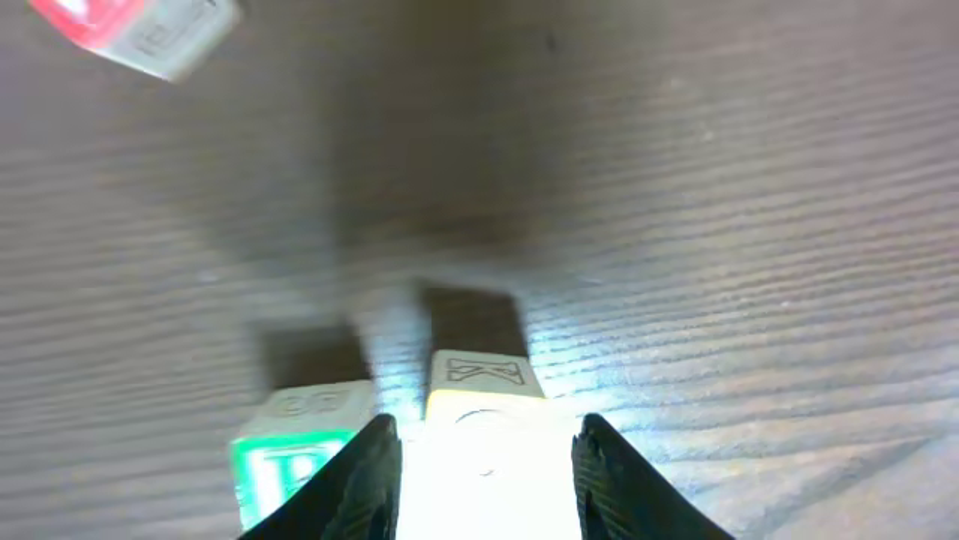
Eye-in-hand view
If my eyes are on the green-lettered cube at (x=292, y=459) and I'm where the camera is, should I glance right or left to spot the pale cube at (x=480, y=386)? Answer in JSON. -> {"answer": "right"}
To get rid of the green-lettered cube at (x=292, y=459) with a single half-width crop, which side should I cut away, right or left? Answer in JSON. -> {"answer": "left"}
